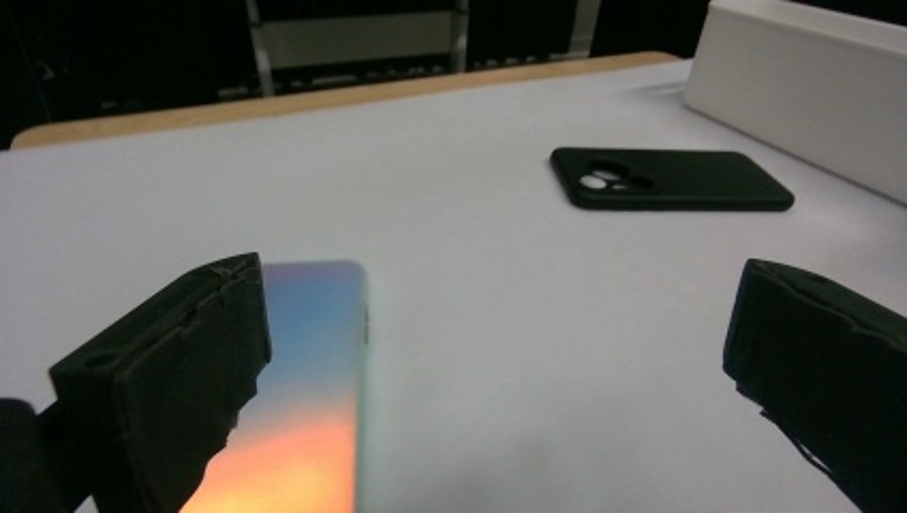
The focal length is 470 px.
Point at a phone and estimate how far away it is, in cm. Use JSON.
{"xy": [612, 178], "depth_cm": 33.6}
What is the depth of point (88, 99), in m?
1.617
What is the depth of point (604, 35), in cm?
149.0
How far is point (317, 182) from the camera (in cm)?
32.0
